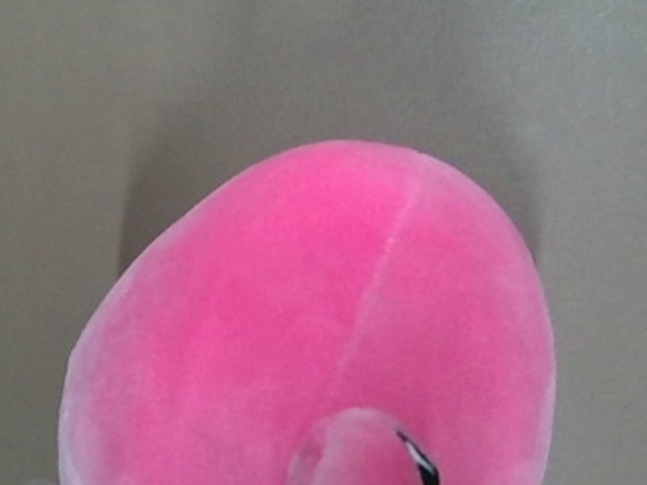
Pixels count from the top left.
- Give me the depth of point (417, 463). In cm, please. Number only.
= 13.7
- What is the true 3D distance from point (417, 463) to point (227, 164), in cm? Number only.
= 17.2
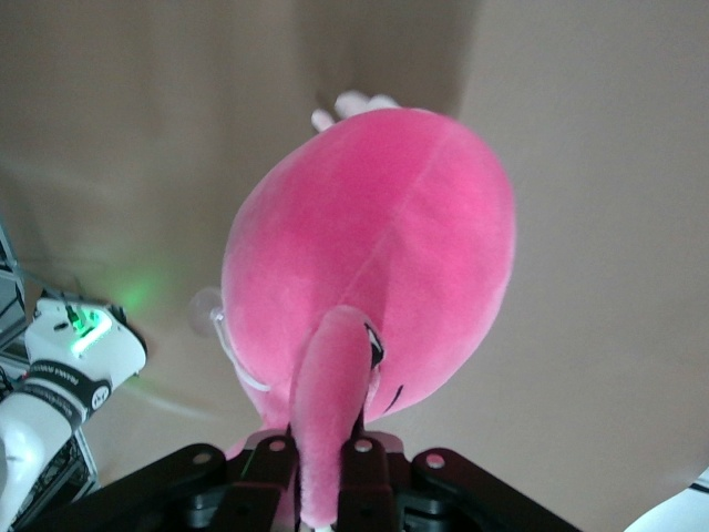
- Give me the depth of point (582, 71). In cm, please. Number only.
= 38.9
- What is the true 3D distance from point (620, 390) to point (582, 71), in cm? Number only.
= 43.7
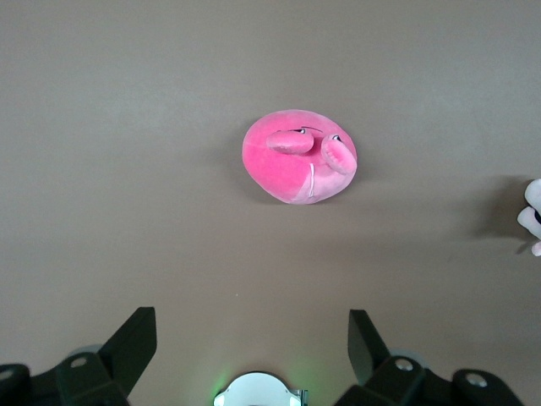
- Give me the depth of point (99, 13). In cm, please. Number only.
= 56.2
- What is the true 3D distance from point (53, 233) to point (90, 256), in cm? Number only.
= 8.3
